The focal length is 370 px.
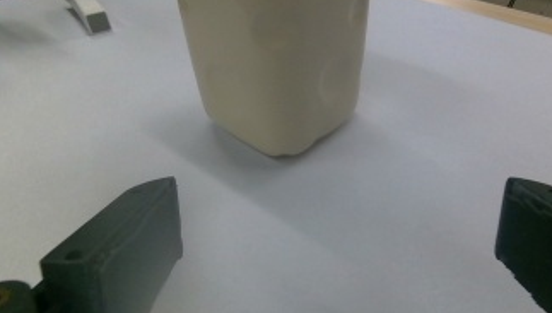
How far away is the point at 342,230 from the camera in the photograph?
17.9 cm

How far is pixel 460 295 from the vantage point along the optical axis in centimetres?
15.0

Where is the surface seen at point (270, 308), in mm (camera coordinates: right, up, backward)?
(-2, -63, -153)

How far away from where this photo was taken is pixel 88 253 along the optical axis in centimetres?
6.4

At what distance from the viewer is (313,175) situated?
0.209 m

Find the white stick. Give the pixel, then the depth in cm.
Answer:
[86, 5], 36.6 cm

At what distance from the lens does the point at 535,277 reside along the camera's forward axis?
0.077m

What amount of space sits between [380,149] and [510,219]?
138mm

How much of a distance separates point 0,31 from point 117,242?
41.3 centimetres

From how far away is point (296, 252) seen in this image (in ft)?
0.564

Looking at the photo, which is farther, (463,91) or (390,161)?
(463,91)

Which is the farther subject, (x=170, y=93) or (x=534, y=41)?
(x=534, y=41)

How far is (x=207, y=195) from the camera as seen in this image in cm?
20.3

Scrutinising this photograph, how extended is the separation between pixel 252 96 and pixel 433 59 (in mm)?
187

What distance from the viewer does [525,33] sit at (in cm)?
32.7

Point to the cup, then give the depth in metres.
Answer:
(272, 48), 0.167 metres

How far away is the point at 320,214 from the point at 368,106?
10.2cm

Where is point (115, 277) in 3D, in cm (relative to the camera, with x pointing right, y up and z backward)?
(-2.8, -2.1, -6.6)
